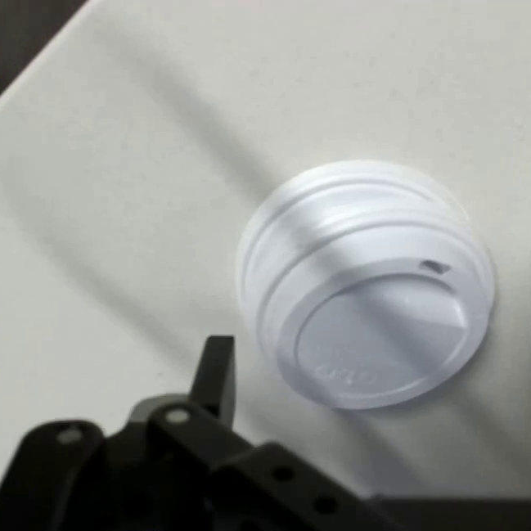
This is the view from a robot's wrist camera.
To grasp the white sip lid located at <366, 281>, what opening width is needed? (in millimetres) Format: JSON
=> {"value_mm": 82}
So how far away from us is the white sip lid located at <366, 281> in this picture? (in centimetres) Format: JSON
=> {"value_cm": 19.2}
